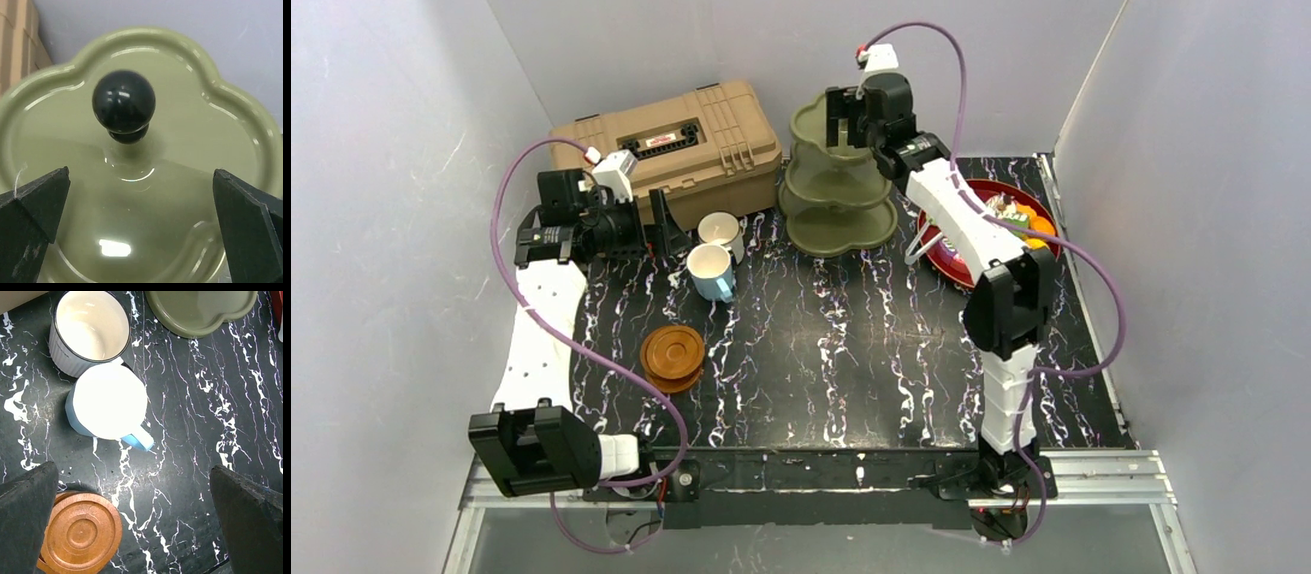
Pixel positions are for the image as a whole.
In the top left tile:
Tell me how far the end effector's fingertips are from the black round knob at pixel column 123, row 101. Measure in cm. 5.2
